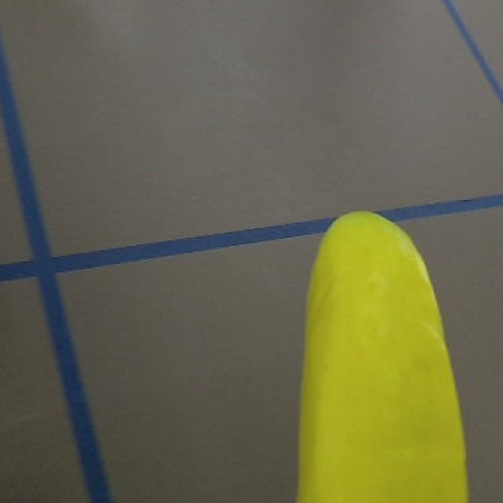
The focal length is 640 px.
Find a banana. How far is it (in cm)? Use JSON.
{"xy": [382, 478], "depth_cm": 14.0}
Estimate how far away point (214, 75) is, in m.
0.463
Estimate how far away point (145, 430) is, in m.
0.339
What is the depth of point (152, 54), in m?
0.452
